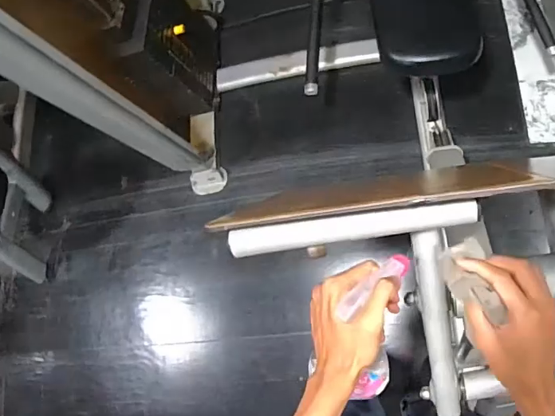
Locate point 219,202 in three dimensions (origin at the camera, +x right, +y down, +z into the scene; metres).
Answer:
(-0.174, -0.018, 1.442)

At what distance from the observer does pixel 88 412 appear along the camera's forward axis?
148.3 cm

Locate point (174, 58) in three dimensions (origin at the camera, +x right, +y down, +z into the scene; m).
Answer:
(-0.273, -0.371, 1.175)

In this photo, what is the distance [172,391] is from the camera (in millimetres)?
1426

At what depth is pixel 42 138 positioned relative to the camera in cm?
154.6

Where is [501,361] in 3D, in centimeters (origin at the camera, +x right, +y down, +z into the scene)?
(19.5, 13.7, 38.6)

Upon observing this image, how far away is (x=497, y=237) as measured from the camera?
4.025ft

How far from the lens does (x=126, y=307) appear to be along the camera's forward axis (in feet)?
4.942

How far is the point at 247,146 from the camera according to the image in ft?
4.899

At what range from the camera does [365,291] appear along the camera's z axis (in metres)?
0.416

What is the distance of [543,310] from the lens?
374mm

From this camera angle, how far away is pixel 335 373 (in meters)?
0.410
